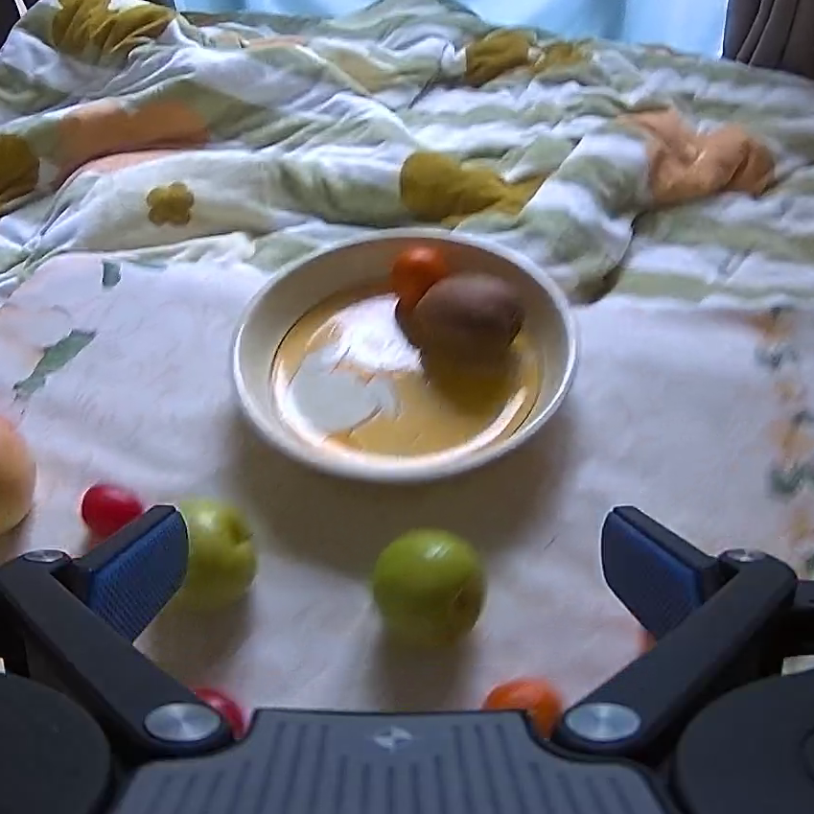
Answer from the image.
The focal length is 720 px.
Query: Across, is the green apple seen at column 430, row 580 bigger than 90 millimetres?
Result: nope
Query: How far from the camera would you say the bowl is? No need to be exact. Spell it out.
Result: four hundred seventy-three millimetres
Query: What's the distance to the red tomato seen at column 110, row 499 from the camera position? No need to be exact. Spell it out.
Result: three hundred forty-nine millimetres
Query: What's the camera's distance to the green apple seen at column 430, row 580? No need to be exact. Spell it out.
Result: two hundred eighty-two millimetres
